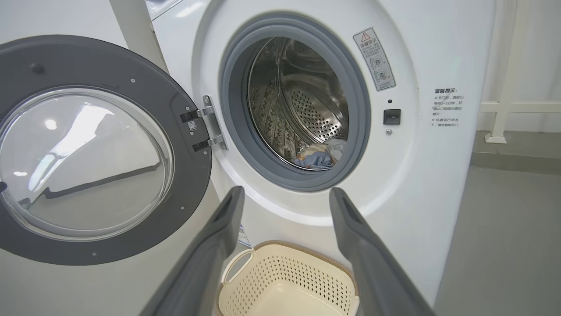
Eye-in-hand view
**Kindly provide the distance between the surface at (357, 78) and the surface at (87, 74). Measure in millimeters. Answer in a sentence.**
The actual distance between the surface at (357, 78) and the surface at (87, 74) is close to 435 mm.

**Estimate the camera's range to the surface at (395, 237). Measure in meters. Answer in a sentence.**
Relative to the camera, the surface at (395, 237) sits at a depth of 0.355 m.

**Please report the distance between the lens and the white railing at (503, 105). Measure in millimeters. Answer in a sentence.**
The distance between the lens and the white railing at (503, 105) is 744 mm.

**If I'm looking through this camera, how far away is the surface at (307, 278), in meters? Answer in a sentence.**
From the viewpoint of this photo, the surface at (307, 278) is 0.518 m away.

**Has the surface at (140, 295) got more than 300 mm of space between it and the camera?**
Yes.

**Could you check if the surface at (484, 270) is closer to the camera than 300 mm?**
No.

